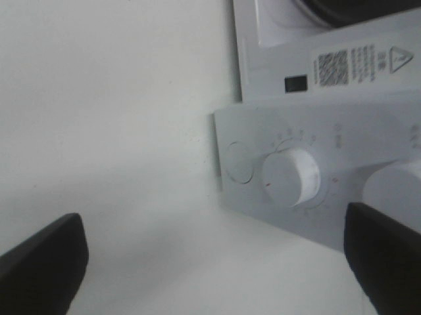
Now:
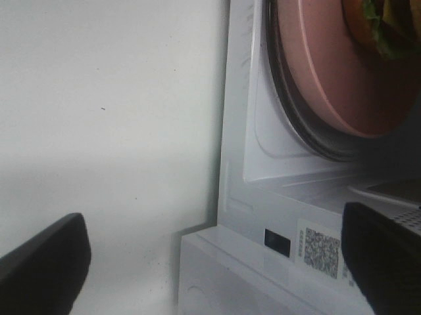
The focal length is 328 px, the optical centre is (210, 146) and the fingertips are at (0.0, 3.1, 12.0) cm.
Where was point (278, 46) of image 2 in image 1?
out of view
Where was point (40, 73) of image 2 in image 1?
out of view
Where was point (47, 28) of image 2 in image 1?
out of view
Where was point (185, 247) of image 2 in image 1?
[219, 114]
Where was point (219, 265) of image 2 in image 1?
[249, 110]
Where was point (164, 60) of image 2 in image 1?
out of view
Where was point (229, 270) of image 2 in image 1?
[259, 108]
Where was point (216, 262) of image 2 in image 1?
[246, 109]
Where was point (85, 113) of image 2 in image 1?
out of view
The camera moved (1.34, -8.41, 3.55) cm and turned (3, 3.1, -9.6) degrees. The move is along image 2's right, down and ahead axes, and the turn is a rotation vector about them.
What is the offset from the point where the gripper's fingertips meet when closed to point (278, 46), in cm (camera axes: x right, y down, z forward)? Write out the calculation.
In image 1: out of view, so can't triangulate
Depth by eye ~ 24.1 cm
Right of the camera = (x - centre x) * depth / focal length = (278 - 210) * 24.1 / 328 = 5.0 cm
Down from the camera = (y - centre y) * depth / focal length = (46 - 146) * 24.1 / 328 = -7.3 cm
Offset = (right, down, depth) - fingertips = (5.0, -7.3, 24.1) - (0.0, 3.1, 12.0) = (5.0, -10.4, 12.1) cm
Is that point where the fingertips would close? no
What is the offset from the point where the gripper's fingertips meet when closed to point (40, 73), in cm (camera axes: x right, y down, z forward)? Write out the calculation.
In image 1: out of view, so can't triangulate
Depth by eye ~ 18.7 cm
Right of the camera = (x - centre x) * depth / focal length = (40 - 210) * 18.7 / 328 = -9.7 cm
Down from the camera = (y - centre y) * depth / focal length = (73 - 146) * 18.7 / 328 = -4.2 cm
Offset = (right, down, depth) - fingertips = (-9.7, -4.2, 18.7) - (0.0, 3.1, 12.0) = (-9.7, -7.3, 6.7) cm
Is that point where the fingertips would close? no
